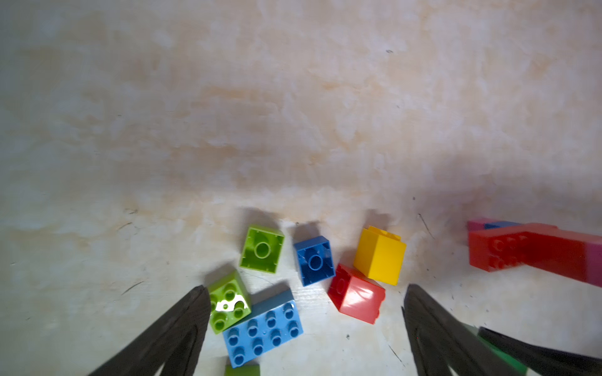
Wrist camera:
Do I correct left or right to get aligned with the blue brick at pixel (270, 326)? To grasp the blue brick at pixel (270, 326), the jaws have to slide left.
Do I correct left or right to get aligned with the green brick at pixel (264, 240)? To grasp the green brick at pixel (264, 240), the jaws have to slide left.
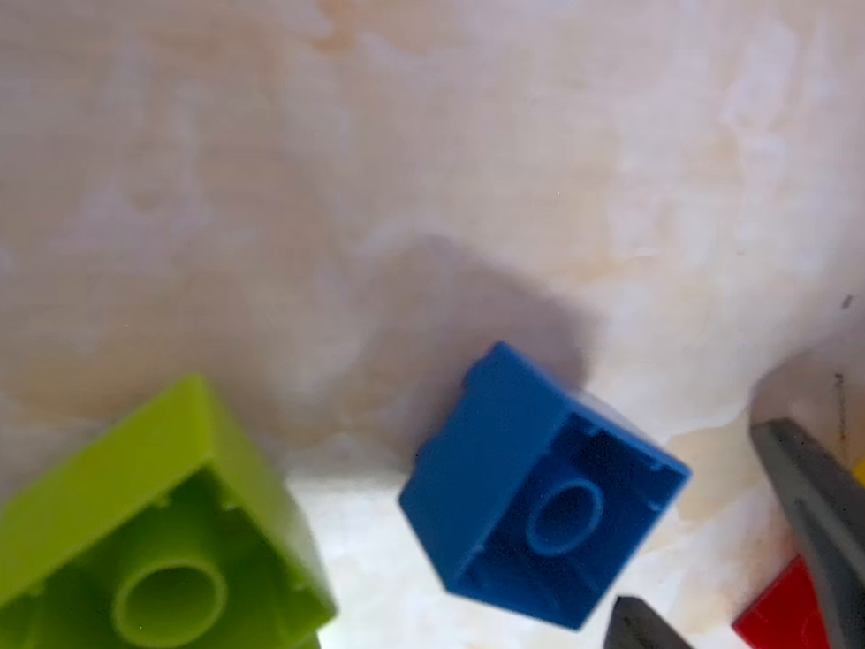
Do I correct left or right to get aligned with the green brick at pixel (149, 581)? To grasp the green brick at pixel (149, 581), the jaws have to slide left.
